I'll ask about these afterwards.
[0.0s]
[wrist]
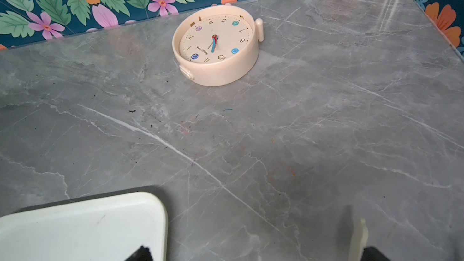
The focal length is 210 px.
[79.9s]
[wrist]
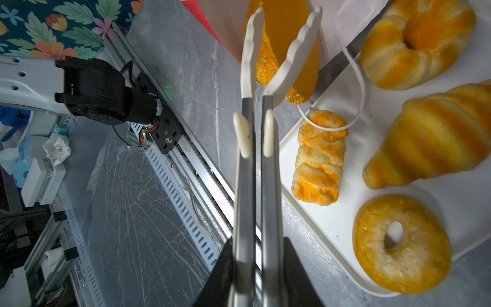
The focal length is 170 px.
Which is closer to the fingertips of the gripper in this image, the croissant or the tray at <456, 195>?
The croissant.
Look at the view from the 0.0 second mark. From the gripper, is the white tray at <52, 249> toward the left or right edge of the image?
Left.
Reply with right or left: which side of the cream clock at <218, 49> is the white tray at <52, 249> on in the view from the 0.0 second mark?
Left.
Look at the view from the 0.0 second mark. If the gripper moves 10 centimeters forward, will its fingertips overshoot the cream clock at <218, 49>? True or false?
False.
